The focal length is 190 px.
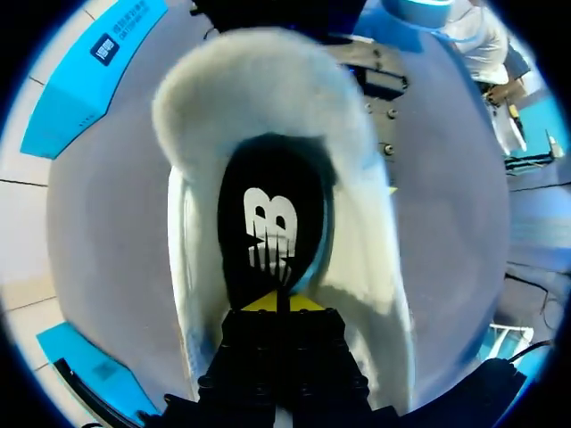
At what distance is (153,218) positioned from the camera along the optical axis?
5.83 inches

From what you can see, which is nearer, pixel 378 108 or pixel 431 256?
pixel 378 108

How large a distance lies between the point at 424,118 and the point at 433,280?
173mm

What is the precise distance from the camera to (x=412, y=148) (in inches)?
5.59

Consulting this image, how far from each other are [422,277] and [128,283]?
1.020ft

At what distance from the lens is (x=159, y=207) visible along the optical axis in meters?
0.15

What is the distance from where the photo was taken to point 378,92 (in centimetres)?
7.0

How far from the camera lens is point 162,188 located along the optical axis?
0.15 metres

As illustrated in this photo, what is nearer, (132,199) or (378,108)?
(378,108)

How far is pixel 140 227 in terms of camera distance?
14.9cm

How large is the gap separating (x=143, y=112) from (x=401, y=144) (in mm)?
282

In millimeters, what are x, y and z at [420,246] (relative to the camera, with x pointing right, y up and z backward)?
(128, -26, -142)

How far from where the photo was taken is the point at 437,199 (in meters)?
0.14

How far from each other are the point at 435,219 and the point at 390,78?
5.67 inches

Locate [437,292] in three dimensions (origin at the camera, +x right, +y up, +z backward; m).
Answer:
(0.165, -0.080, -0.141)

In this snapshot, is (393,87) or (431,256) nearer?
(393,87)

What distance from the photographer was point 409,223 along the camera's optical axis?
0.14 meters
